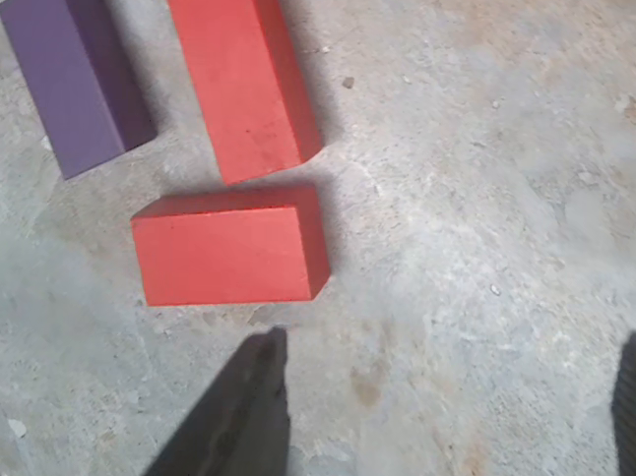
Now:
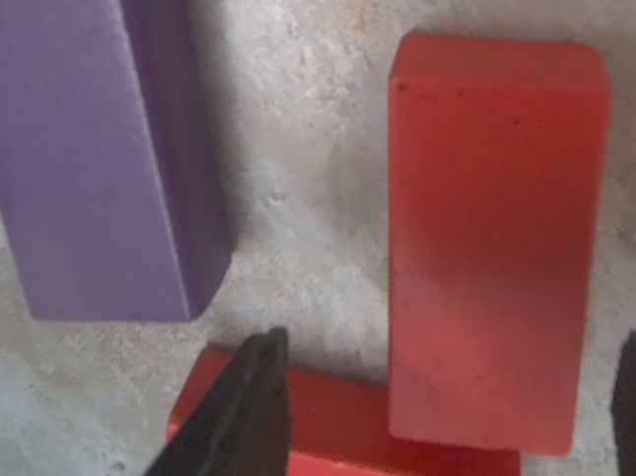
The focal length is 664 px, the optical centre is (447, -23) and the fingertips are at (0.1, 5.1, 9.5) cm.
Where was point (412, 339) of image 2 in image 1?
[217, 127]
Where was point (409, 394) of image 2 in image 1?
[225, 156]
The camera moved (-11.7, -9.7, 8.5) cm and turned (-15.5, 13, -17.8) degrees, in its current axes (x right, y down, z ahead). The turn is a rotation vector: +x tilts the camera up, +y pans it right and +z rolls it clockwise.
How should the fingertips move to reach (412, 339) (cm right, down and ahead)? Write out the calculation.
Same point in image 1: (217, 127)
Lens distortion: small
Without the rotation = (217, 127) rotated by (15.5, -13, 17.8) degrees = (24, -157)
Parallax in y = -157 - 339 = -496 px
Pixels from centre = -157 - (-23) = -134 px
Depth = (focal length * move down - pixels from centre * move ahead) / parallax = (664 * (-9.7) - (-134) * 8.5) / (-496) = (-6440.8 - (-1139)) / (-496) = -5301.8 / (-496) = 10.7 cm
Right of the camera ≈ -0.6 cm
Down from the camera ≈ 5.4 cm
From the fingertips = (right, down, depth) - fingertips = (-0.6, 5.4, 10.7) - (0.1, 5.1, 9.5) = (-0.7, 0.3, 1.2) cm
Would the fingertips close on that exact spot? maybe
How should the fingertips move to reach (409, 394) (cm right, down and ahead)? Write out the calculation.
Same point in image 1: (225, 156)
Lens distortion: small
Without the rotation = (225, 156) rotated by (15.5, -13, 17.8) degrees = (28, -123)
Parallax in y = -123 - 394 = -517 px
Pixels from centre = -123 - (-23) = -100 px
Depth = (focal length * move down - pixels from centre * move ahead) / parallax = (664 * (-9.7) - (-100) * 8.5) / (-517) = (-6440.8 - (-850)) / (-517) = -5590.8 / (-517) = 10.8 cm
Right of the camera ≈ -0.6 cm
Down from the camera ≈ 6.3 cm
From the fingertips = (right, down, depth) - fingertips = (-0.6, 6.3, 10.8) - (0.1, 5.1, 9.5) = (-0.7, 1.2, 1.3) cm
Would the fingertips close on that exact spot? maybe
